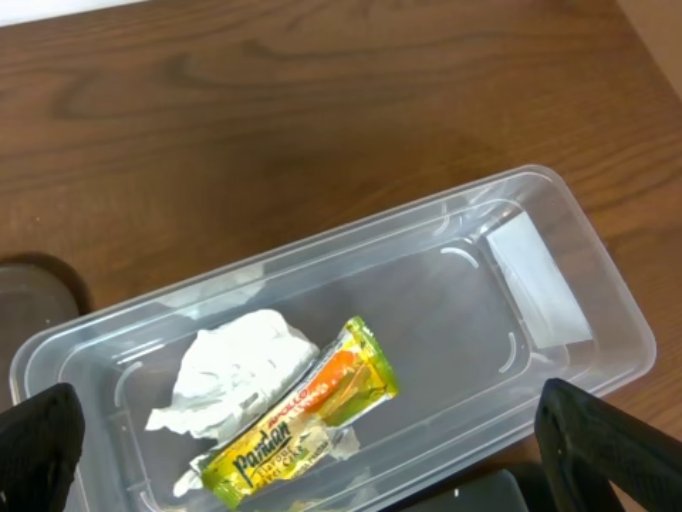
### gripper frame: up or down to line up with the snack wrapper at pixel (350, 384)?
down

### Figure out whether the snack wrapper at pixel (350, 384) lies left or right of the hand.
right

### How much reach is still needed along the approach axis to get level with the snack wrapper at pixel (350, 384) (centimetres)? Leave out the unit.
15.1

